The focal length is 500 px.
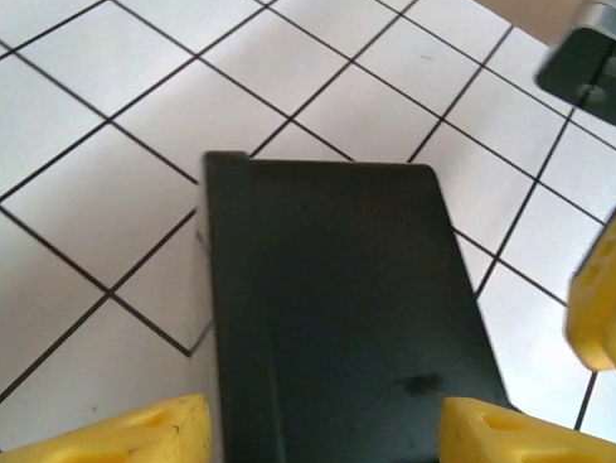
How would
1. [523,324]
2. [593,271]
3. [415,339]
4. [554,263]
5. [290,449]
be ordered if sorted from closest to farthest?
[290,449] < [415,339] < [593,271] < [523,324] < [554,263]

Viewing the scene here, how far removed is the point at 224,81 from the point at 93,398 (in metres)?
0.27

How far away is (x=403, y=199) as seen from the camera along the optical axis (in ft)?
0.57

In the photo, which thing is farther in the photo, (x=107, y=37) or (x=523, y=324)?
(x=107, y=37)

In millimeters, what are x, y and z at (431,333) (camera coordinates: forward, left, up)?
(150, -38, -31)

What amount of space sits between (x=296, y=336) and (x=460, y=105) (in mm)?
387

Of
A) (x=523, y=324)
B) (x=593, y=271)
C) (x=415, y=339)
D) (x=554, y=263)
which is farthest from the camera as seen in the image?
(x=554, y=263)

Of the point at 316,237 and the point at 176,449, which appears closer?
the point at 176,449

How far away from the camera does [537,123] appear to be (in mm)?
477

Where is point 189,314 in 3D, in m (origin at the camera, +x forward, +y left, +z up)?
(0.317, 0.075, -0.053)

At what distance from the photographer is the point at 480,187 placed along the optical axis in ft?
1.38

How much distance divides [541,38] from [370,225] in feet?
1.65

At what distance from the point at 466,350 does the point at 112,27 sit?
0.41m

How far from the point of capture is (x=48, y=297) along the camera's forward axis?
306 millimetres

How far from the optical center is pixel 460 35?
0.52m

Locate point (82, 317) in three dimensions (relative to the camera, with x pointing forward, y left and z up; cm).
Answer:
(30.4, 13.7, -5.2)

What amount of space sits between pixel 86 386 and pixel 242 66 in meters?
0.28

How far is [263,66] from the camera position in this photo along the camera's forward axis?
44.1cm

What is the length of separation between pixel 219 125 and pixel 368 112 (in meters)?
0.13

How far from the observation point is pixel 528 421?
0.252 feet

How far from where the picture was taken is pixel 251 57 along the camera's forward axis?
0.44 meters

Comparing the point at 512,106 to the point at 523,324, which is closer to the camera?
the point at 523,324

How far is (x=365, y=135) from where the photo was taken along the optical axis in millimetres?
424
